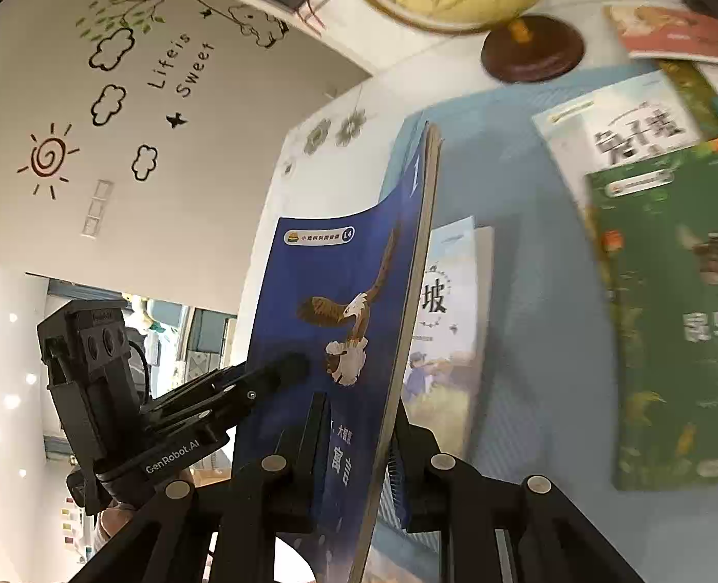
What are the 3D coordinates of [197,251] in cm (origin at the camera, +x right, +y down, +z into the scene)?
(-74.4, -19.7, 133.1)

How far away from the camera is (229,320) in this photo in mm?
1531

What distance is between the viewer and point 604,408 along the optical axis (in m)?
0.148

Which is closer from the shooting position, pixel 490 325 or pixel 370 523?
pixel 370 523

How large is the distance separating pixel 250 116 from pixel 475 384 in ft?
5.591

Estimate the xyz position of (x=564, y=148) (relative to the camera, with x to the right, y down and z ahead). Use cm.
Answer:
(17.1, -12.3, 20.5)

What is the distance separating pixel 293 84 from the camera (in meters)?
1.575

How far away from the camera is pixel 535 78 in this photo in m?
0.232

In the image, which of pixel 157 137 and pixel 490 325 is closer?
pixel 490 325

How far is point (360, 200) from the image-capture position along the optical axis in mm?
417

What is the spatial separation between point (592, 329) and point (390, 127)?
1.221ft

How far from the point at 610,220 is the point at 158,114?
67.01 inches

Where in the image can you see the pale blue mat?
[526, 203]

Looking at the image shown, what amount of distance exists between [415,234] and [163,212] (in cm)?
146.0

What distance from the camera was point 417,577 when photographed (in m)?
0.198

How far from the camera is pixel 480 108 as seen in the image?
287mm

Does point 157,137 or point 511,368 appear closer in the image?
point 511,368

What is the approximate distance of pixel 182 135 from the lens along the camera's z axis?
48.25 inches
